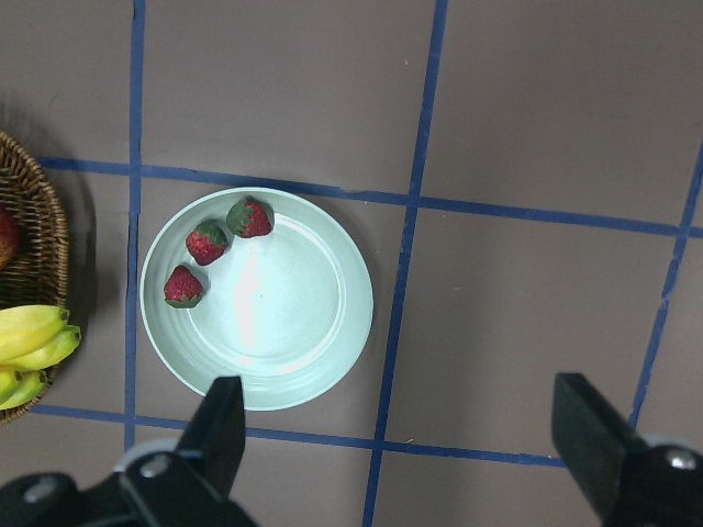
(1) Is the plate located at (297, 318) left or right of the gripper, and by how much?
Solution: left by 74 millimeters
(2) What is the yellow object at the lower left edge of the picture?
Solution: It is a bunch of bananas.
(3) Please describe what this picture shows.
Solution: The picture shows a pale plate holding three strawberries on a brownish-grey surface marked with blue lines, with a wicker basket of fruit at the left edge and black gripper fingers at the bottom.
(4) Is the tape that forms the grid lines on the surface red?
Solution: No, the tape that forms the grid lines is blue.
